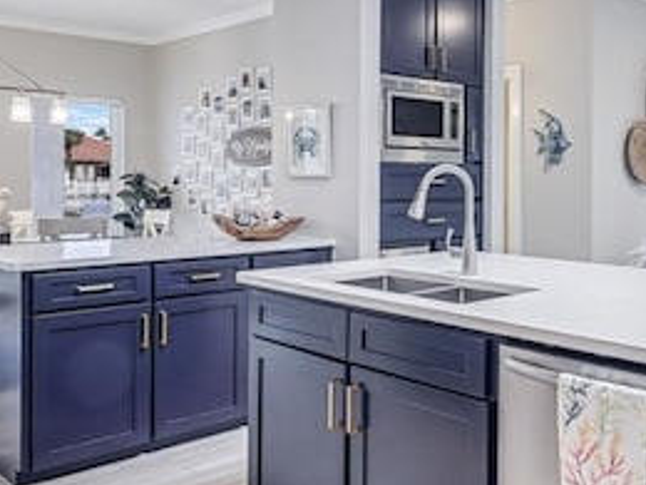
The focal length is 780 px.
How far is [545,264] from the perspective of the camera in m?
2.85

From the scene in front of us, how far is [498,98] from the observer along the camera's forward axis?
453 cm

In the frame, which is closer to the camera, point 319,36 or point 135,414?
point 135,414

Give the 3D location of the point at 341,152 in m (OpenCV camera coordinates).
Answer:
(0.12, -0.47, 4.08)

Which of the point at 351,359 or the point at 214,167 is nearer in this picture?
the point at 351,359

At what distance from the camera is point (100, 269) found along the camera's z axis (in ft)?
11.2

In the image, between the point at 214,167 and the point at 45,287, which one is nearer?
the point at 45,287

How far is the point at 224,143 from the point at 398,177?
11.2 ft

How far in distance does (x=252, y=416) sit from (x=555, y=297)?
117 centimetres

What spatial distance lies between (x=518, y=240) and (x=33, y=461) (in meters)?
3.56

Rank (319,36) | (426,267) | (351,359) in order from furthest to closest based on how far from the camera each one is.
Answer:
(319,36) → (426,267) → (351,359)

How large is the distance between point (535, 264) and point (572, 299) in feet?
2.65

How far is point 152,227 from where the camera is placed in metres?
7.31

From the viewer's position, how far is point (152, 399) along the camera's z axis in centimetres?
360

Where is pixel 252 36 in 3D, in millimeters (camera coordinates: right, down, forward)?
(-584, -1823, 6981)

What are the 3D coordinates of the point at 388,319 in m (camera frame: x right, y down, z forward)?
(0.19, 0.21, 2.14)

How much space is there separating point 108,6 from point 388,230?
3.82 metres

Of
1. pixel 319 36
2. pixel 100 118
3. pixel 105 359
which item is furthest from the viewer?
pixel 100 118

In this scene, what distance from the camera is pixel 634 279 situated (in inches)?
95.3

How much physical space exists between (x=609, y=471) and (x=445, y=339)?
57 cm

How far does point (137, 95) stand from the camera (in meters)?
8.22

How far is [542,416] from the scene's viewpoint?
67.5 inches

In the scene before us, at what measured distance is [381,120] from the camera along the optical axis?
4035mm
